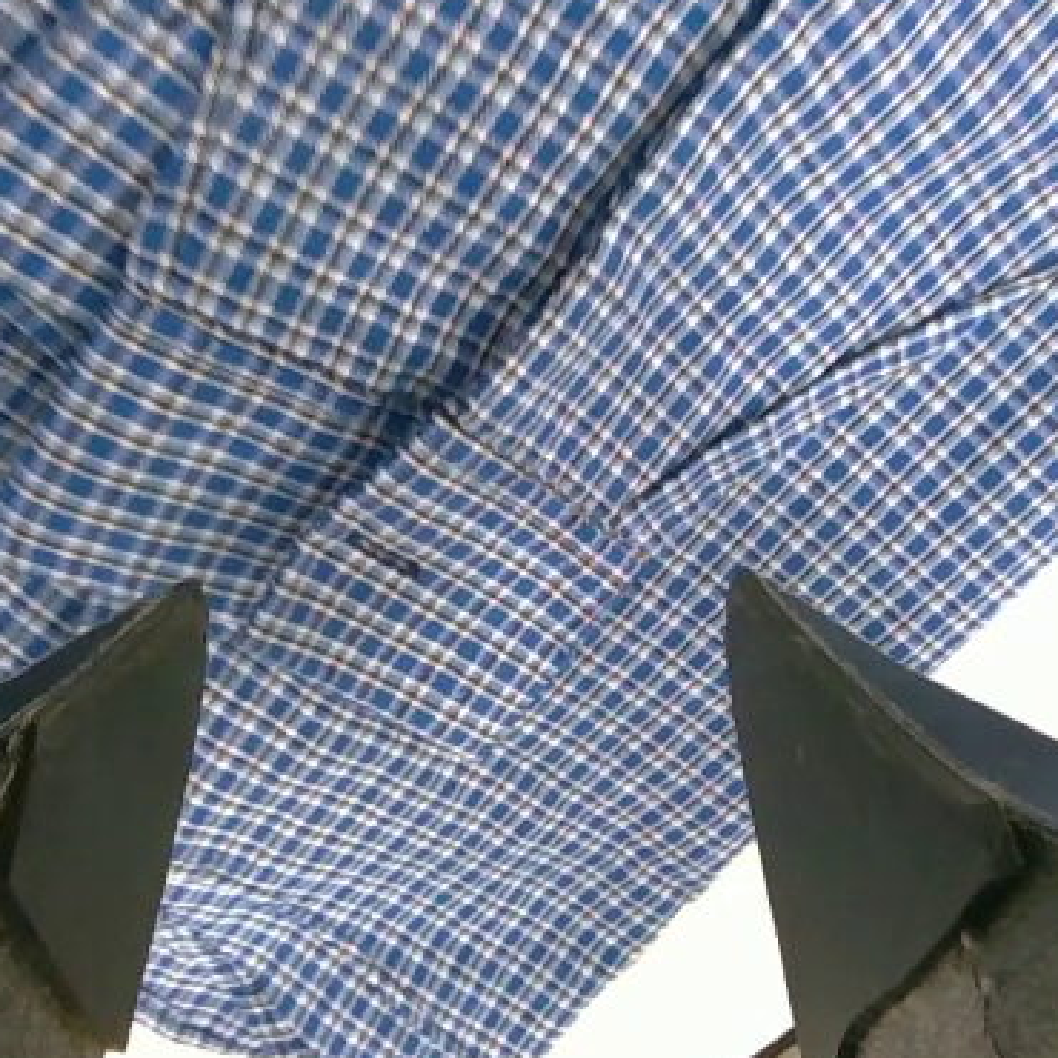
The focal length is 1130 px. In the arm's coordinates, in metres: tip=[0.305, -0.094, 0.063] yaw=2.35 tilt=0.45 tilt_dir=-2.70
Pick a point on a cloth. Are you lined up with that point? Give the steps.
Cloth: pixel (447, 218)
Spot straight below the gripper: (421, 461)
Offset right in the picture ≈ 0.004 m
Offset up in the picture ≈ 0.041 m
Picture right, in the arm's axes = (cos(yaw), sin(yaw)) = (cos(2.35), sin(2.35)) = (-0.703, 0.711)
Picture up, in the arm's axes = (-sin(yaw), cos(yaw)) = (-0.711, -0.703)
Move = offset right × picture right + offset up × picture up = 0.004 × (-0.703, 0.711) + 0.041 × (-0.711, -0.703) = (-0.032, -0.026) m
New position = tip + move = (0.305, -0.094) + (-0.032, -0.026) = (0.273, -0.120) m
Length of the move = √((-0.032)² + (-0.026)²) = 0.041 m
Lined up (within 0.02 m)? 0.041 ≥ 0.02, so no
